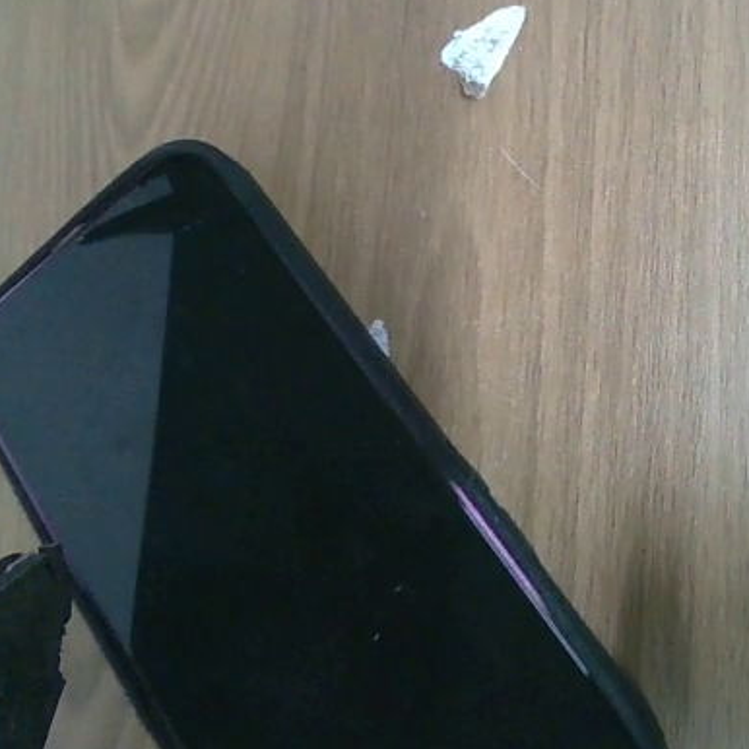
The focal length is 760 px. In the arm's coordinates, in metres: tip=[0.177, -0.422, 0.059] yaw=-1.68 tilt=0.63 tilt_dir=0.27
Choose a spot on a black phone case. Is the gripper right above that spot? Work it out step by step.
Black phone case: at (623, 695)
Spot straight below the gripper: (471, 554)
Gap right in the picture ≈ 0.024 m
Gap up in the picture ≈ -0.023 m
Picture right, in the arm's axes = (cos(yaw), sin(yaw)) = (cos(-1.68), sin(-1.68)) = (-0.109, -0.994)
Picture up, in the arm's axes = (-sin(yaw), cos(yaw)) = (0.994, -0.109)
Move = gap right × picture right + gap up × picture up = 0.024 × (-0.109, -0.994) + (-0.023) × (0.994, -0.109) = (-0.025, -0.021) m
Target = tip + move = (0.177, -0.422) + (-0.025, -0.021) = (0.152, -0.443) m
Length of the move = √((-0.025)² + (-0.021)²) = 0.033 m
Lined up (within 0.02 m)? 0.033 ≥ 0.02, so no
